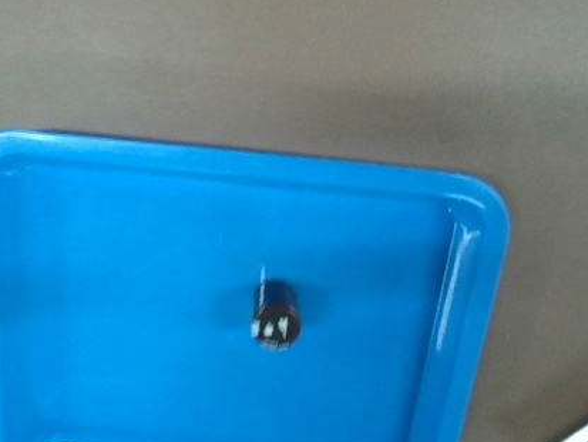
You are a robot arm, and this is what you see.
From the lens, the spot at pixel 345,201 is about 0.364 m away.
From the lens, the spot at pixel 32,153 is about 0.320 m away.
From the lens, the spot at pixel 150,369 is about 0.385 m away.
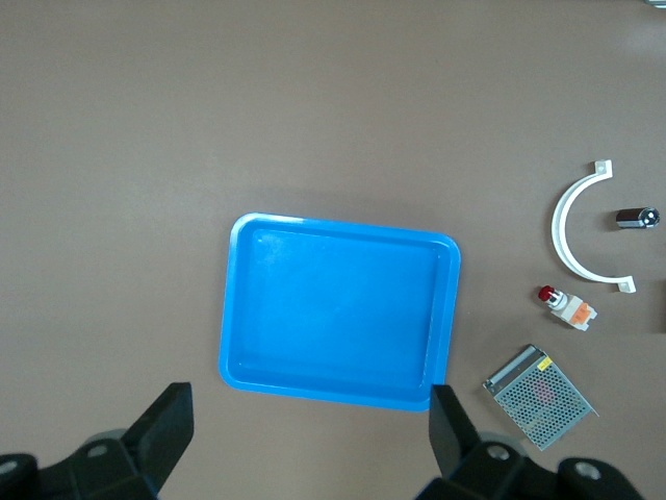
From the lens, the spot at pixel 568,21 is about 0.584 m away.
From the lens, the spot at pixel 546,86 is about 0.591 m away.
From the lens, the spot at pixel 545,413 is about 0.580 m away.
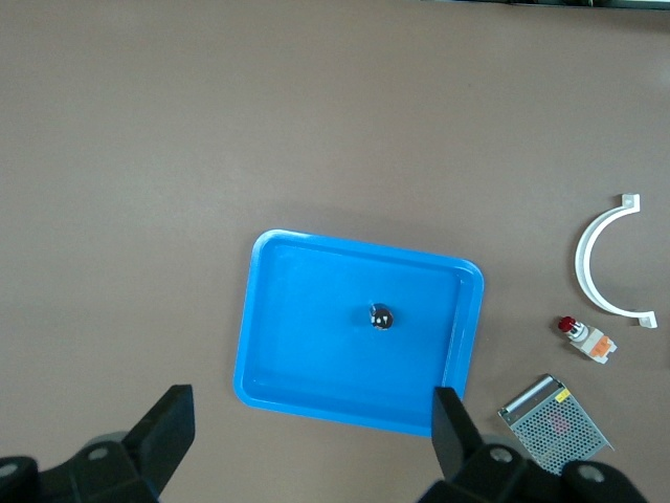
From the lens, the spot at pixel 107,103 is about 0.593 m away.
From the lens, the spot at pixel 98,141 is about 0.596 m away.
From the lens, the spot at pixel 520,196 is about 0.599 m away.
